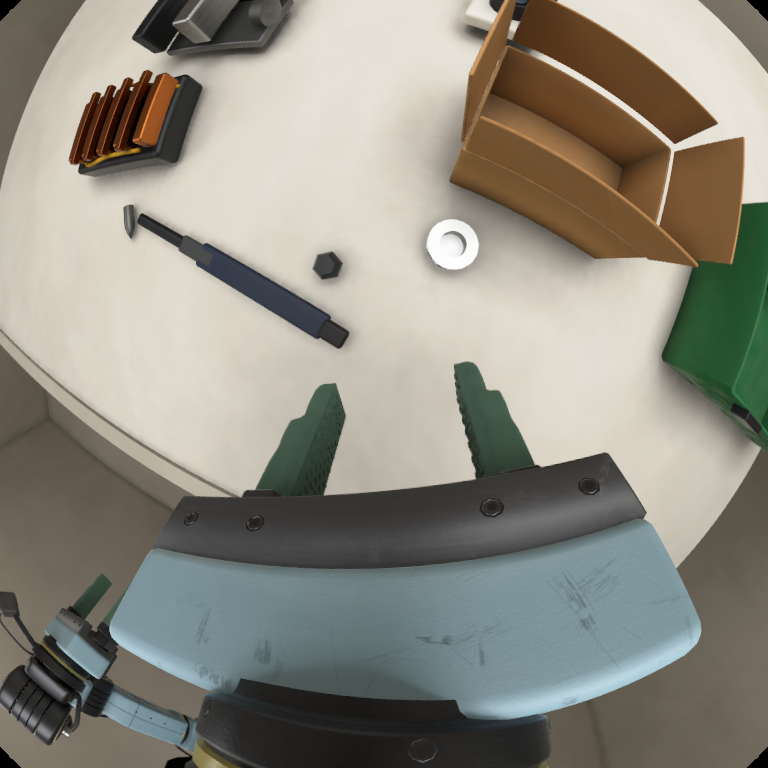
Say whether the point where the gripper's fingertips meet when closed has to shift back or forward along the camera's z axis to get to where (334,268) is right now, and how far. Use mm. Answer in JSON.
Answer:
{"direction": "forward", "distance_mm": 137}

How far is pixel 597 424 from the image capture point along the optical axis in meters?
0.34

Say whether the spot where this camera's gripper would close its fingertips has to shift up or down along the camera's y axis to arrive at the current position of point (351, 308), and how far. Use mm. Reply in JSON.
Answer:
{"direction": "up", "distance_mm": 81}

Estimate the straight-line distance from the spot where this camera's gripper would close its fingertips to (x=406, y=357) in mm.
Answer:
183

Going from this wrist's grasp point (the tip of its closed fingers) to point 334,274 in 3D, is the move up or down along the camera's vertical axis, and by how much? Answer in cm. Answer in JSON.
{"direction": "up", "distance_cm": 10.9}

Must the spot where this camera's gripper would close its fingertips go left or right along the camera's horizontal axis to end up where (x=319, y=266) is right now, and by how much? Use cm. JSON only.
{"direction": "left", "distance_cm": 6.8}

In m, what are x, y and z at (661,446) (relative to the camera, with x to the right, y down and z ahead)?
(0.410, 0.092, 0.339)

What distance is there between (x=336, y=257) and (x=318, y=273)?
0.02 metres

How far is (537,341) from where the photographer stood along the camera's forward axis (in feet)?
1.03

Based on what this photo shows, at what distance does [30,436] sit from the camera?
48.31 inches

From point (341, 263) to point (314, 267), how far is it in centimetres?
2.7

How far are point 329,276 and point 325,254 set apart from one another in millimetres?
22

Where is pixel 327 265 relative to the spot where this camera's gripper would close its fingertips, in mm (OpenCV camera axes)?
(-60, -117, 135)

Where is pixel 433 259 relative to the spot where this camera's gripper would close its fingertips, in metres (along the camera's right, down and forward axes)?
(0.039, -0.119, 0.125)

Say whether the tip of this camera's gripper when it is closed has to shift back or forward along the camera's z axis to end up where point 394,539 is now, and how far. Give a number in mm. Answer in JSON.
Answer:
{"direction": "back", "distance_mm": 99}

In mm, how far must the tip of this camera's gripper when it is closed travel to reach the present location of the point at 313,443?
54

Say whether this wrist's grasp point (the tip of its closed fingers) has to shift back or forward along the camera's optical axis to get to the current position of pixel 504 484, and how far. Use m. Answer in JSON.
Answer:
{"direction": "back", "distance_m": 0.093}

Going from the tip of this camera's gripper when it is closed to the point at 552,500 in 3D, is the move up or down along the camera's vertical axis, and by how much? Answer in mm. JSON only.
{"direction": "down", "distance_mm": 19}

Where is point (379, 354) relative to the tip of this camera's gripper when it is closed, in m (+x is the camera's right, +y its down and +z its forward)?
(-0.011, -0.034, 0.181)

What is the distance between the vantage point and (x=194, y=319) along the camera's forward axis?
33.7 cm
